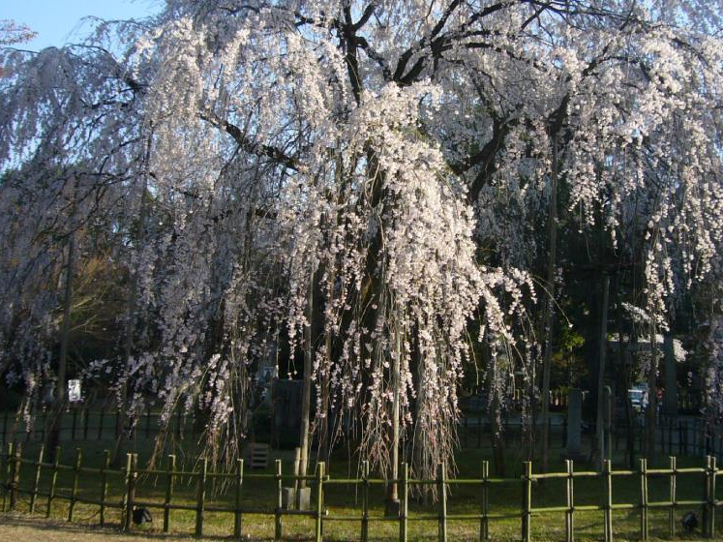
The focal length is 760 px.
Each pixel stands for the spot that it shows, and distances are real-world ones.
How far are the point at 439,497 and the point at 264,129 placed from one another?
13.3ft

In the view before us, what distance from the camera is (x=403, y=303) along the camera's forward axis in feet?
24.0

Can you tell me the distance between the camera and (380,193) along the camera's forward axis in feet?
26.4

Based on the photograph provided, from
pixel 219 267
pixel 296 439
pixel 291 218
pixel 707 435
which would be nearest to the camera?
pixel 291 218

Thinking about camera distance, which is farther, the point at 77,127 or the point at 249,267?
the point at 77,127

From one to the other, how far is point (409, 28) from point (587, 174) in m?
3.15

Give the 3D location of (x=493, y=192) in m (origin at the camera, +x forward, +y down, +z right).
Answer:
(11.21, -1.17, 1.96)

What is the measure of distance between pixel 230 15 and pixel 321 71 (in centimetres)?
178

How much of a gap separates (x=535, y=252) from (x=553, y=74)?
404 centimetres

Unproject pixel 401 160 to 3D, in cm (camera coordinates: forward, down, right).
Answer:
(754, -110, 40)

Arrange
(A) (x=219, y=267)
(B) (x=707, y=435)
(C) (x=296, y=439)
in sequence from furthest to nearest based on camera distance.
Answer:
(C) (x=296, y=439) → (B) (x=707, y=435) → (A) (x=219, y=267)

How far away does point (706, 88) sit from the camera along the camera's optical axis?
8.56 metres

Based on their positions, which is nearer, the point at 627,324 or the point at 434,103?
the point at 434,103

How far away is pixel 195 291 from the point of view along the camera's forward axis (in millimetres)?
8017

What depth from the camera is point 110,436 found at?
63.9 ft

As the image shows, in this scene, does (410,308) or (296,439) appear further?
(296,439)

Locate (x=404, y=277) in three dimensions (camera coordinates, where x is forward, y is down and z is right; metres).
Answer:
(7.10, 0.06, 0.40)

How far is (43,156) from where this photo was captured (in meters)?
9.62

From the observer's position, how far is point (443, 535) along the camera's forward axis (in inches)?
278

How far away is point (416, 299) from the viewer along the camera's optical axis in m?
7.43

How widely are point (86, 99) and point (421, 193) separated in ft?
16.1

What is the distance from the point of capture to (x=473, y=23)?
415 inches

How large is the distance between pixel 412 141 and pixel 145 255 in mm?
3215
